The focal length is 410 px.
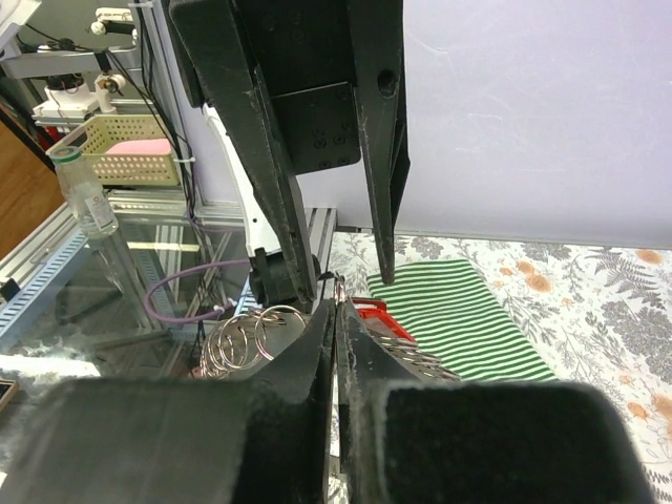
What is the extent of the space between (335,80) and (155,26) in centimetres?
61.4

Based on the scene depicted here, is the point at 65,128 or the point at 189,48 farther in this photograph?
the point at 65,128

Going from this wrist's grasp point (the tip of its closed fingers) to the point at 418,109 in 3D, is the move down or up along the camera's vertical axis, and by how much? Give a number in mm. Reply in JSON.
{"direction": "up", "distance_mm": 271}

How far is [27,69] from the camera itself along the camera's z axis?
0.646 m

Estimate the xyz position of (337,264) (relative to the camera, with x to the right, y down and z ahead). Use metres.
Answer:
(-0.004, 0.013, 0.727)

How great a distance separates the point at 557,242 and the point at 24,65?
0.992 meters

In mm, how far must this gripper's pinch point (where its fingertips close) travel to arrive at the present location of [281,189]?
54

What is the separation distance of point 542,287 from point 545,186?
8.31 inches

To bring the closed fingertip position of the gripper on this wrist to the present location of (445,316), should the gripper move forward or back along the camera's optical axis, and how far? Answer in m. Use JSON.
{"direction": "forward", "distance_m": 0.469}

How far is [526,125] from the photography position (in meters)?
0.702

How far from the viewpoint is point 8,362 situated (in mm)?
569

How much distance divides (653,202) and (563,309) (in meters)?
0.330

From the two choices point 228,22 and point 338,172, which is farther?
point 338,172

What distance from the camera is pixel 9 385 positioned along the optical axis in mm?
521

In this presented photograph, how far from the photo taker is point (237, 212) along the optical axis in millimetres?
841

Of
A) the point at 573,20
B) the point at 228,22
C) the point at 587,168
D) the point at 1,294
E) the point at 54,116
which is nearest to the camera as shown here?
the point at 228,22

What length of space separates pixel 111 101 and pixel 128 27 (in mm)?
563

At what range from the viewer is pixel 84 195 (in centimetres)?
72.5

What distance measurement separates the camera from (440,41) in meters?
0.632

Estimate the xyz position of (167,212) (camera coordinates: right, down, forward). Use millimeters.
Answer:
(-358, -92, 851)

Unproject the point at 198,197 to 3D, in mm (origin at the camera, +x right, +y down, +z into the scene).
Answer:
(-291, -122, 848)

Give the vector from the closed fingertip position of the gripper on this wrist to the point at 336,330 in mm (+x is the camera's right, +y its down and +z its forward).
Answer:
(0, 2, -34)

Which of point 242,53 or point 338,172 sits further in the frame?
point 338,172

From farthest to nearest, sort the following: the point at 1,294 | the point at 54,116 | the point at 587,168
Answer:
the point at 54,116 → the point at 587,168 → the point at 1,294

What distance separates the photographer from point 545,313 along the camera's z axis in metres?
0.637

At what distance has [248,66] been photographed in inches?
6.04

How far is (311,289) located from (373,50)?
0.317ft
